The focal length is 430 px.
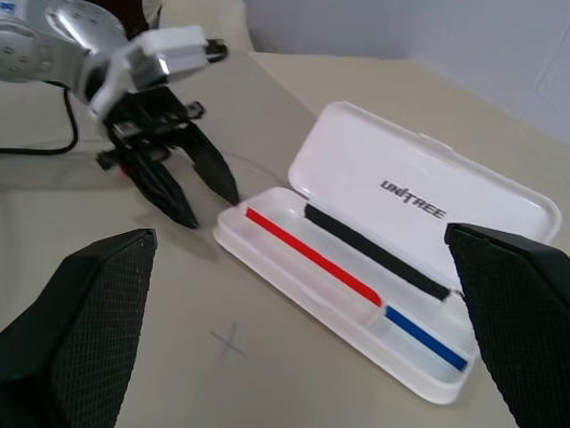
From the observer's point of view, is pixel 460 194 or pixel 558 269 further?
pixel 460 194

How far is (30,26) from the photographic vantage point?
281 mm

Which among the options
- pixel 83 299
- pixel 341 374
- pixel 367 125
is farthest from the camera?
pixel 367 125

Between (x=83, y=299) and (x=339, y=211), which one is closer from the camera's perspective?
(x=83, y=299)

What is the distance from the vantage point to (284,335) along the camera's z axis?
0.867ft

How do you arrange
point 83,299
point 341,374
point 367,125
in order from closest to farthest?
point 83,299 → point 341,374 → point 367,125

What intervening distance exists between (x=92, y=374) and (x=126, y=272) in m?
0.021

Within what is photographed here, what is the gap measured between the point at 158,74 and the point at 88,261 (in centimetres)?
21.0

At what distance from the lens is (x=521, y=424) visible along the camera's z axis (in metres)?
0.075

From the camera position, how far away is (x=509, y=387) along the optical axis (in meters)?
0.079

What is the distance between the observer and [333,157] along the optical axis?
1.147 feet

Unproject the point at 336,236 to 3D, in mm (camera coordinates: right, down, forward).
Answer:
(41, 18, 344)

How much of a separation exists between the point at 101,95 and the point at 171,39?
0.067 metres

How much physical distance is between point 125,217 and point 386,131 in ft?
0.696

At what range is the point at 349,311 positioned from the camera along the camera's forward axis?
0.925 ft

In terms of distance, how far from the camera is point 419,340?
27.5cm

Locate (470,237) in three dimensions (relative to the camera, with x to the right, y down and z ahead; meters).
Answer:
(0.040, 0.005, 0.093)

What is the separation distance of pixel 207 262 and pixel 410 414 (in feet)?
0.523

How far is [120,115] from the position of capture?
28.8 cm

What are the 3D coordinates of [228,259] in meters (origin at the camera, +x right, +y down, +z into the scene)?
(-0.041, 0.033, 0.309)

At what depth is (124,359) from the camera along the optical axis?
0.079 m

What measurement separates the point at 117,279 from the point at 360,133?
0.959 feet
